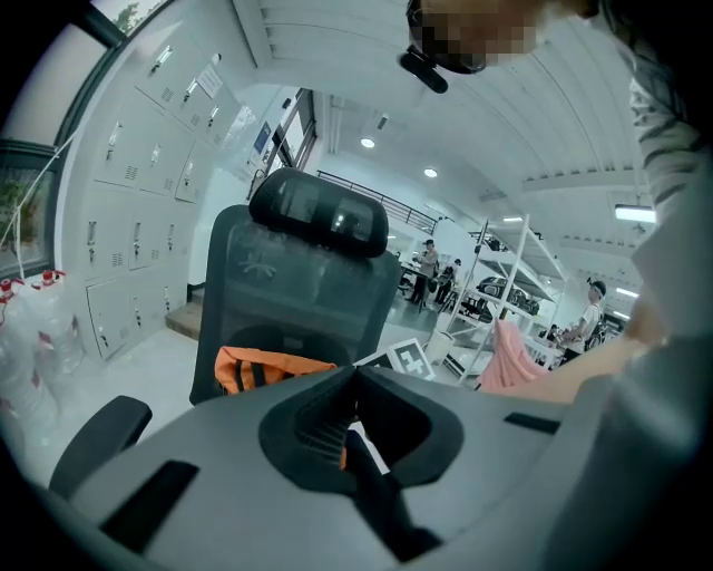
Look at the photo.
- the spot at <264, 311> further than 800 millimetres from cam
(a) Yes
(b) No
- b
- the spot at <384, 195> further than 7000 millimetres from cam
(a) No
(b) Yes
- a
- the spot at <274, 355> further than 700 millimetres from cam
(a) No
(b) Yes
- a
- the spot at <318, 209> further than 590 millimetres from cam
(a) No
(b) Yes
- a
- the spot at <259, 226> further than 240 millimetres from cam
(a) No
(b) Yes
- b
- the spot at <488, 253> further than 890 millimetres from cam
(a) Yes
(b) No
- a
